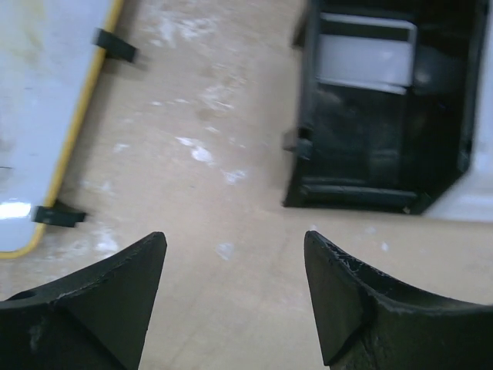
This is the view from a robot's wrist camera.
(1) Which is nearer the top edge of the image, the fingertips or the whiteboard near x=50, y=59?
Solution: The whiteboard near x=50, y=59 is nearer the top of the image than the fingertips.
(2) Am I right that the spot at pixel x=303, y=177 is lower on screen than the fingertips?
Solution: Nope.
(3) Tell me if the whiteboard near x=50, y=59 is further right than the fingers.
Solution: Nope.
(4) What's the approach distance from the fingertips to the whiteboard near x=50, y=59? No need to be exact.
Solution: Close to 14 centimeters.
